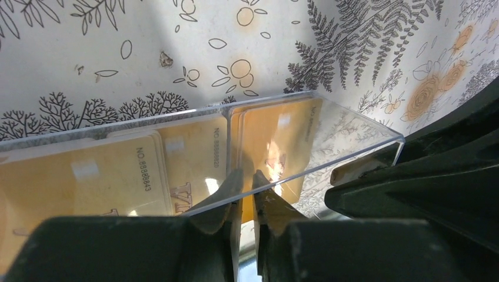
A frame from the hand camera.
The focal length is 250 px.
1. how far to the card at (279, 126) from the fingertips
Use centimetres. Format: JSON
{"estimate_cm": 3.5}
